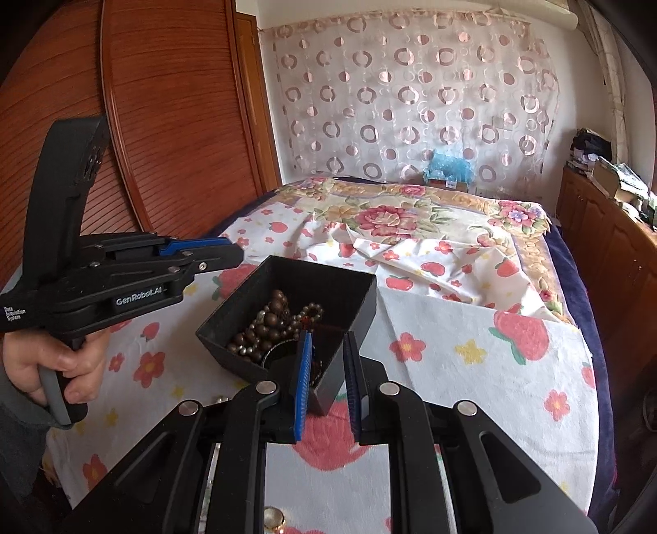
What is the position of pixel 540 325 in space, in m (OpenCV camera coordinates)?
(0.249, 0.056, 0.213)

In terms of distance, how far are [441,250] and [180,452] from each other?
2.896 feet

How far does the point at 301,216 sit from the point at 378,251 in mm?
422

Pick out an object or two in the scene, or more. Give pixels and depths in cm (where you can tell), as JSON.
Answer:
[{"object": "wooden bead bracelet", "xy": [269, 328]}, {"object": "black box", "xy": [361, 296]}, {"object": "strawberry-print sheet", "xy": [472, 369], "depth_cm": 19.8}]

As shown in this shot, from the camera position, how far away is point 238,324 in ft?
0.83

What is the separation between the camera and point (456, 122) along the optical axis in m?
1.42

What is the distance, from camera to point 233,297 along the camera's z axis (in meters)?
0.24

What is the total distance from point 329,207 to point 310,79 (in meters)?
1.36

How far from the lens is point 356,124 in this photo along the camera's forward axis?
1737 millimetres

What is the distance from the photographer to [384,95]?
1499 mm

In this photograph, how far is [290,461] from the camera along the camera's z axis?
0.524 feet

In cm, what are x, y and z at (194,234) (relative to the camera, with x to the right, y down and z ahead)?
(-58.6, -18.5, 99.2)

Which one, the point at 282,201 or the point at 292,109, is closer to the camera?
the point at 282,201

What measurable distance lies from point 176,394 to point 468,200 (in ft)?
4.26

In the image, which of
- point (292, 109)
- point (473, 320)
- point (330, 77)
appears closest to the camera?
point (473, 320)

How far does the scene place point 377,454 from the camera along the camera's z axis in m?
0.16

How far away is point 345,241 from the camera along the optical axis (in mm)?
879

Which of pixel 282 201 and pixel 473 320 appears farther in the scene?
pixel 282 201
